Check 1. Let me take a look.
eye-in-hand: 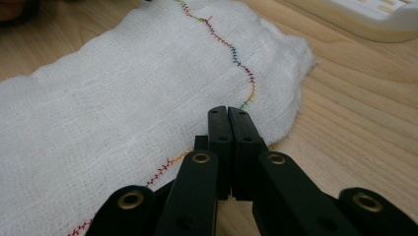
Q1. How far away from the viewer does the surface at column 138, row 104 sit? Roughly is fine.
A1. About 13 cm.

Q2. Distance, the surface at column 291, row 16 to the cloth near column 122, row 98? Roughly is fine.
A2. About 14 cm.

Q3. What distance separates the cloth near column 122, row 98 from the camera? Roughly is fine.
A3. About 13 cm.

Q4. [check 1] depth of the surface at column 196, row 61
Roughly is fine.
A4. About 14 cm.

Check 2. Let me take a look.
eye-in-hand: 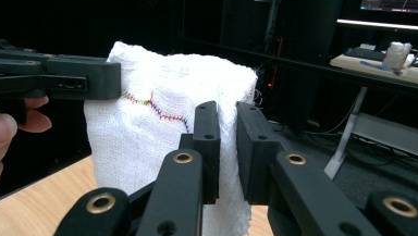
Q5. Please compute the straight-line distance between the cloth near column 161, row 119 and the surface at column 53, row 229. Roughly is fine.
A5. About 40 cm.

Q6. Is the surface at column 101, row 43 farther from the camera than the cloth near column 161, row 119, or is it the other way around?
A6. The surface at column 101, row 43.

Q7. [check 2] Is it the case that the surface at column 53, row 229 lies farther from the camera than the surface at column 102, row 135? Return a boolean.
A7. True

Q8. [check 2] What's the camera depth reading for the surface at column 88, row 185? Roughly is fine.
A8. About 50 cm.

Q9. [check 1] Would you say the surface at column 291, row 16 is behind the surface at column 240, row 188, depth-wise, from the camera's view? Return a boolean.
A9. True

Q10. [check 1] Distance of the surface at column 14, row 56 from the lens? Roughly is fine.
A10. About 16 cm.

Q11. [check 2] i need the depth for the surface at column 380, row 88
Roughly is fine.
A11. About 87 cm.

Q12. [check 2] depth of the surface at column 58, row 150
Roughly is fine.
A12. About 121 cm.

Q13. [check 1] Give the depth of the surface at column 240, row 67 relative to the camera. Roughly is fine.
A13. About 13 cm.

